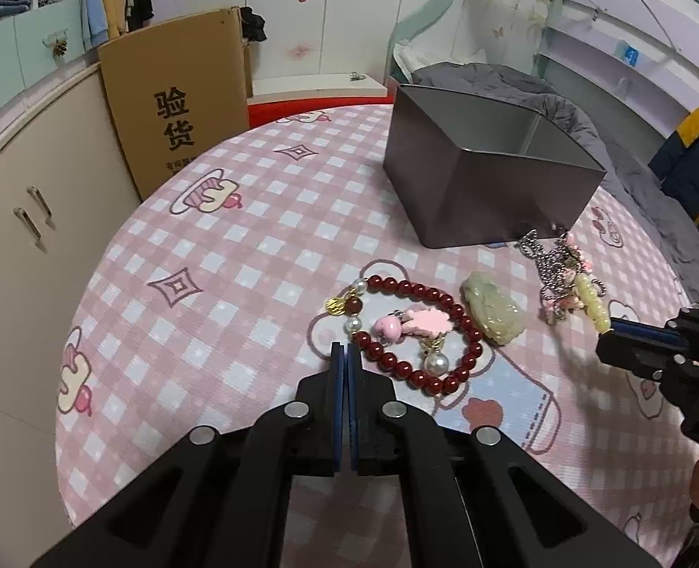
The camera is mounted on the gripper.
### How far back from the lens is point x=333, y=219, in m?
Roughly 0.182 metres.

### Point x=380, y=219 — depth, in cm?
Roughly 18.5 centimetres.

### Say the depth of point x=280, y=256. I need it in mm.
Roughly 161 millimetres.

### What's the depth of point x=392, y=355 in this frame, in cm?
Roughly 12.9 centimetres.

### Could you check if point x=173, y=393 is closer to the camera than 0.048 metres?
No.

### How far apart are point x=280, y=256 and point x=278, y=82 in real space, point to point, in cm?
Roughly 146.5 centimetres.

